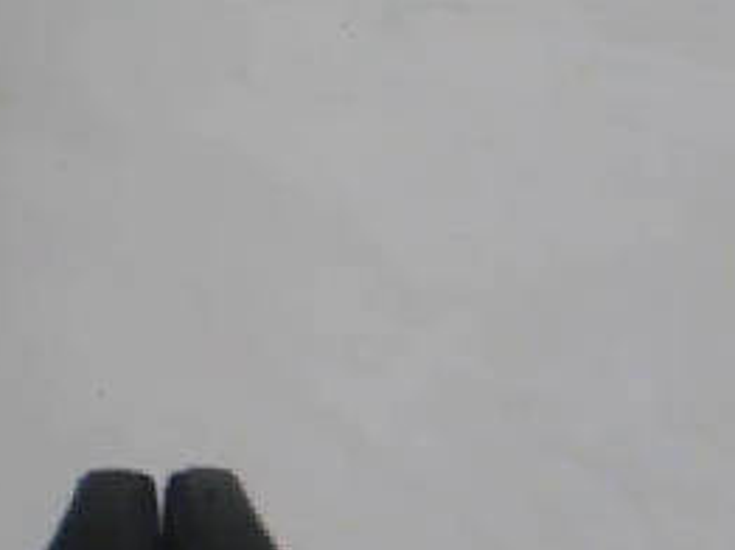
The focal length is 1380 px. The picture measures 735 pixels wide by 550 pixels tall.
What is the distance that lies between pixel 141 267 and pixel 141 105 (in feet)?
0.108

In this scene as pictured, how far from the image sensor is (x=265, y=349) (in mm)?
265

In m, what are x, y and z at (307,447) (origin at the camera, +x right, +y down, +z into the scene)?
(-0.011, 0.032, 0.262)

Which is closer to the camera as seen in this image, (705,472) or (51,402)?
(705,472)

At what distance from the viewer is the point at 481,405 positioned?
0.832 ft

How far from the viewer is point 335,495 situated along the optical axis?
260mm

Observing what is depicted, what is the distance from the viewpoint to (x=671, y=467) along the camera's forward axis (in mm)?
245

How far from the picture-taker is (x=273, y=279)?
0.265 m

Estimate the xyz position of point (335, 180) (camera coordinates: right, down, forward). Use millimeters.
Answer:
(-6, -18, 262)

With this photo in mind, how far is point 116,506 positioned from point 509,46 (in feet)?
0.542

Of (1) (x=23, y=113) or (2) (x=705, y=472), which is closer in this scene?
(2) (x=705, y=472)

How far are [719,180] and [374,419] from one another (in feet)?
0.238

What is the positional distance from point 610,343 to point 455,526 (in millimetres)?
42

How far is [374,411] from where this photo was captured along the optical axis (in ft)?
0.848

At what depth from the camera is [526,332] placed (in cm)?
25.2

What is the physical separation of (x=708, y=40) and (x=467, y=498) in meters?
0.089

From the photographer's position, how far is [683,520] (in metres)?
0.244

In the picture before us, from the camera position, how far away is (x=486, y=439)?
25.3 centimetres

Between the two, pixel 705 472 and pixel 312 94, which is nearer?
pixel 705 472

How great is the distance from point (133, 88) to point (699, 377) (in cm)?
11.9

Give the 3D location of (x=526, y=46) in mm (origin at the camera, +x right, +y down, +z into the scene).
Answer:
(28, -41, 254)
